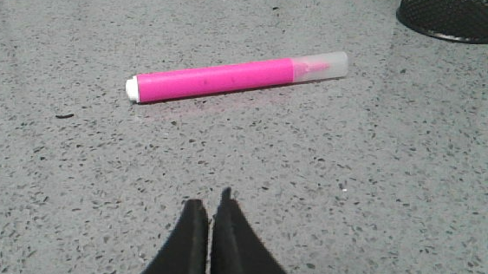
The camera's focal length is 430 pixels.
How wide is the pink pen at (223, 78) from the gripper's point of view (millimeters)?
15 mm.
